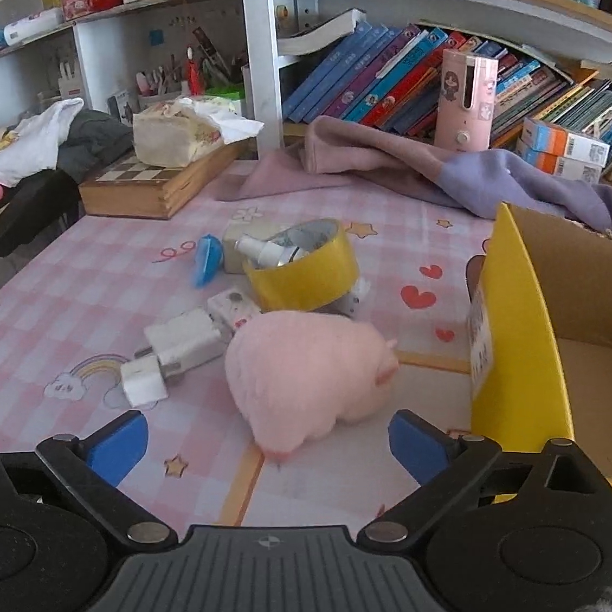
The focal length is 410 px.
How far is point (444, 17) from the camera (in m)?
0.53
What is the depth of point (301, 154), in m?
0.54
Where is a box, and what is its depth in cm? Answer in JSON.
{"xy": [592, 333], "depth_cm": 28.0}
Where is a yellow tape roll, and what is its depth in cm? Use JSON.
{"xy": [321, 277], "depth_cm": 30.1}
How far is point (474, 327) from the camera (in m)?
0.30
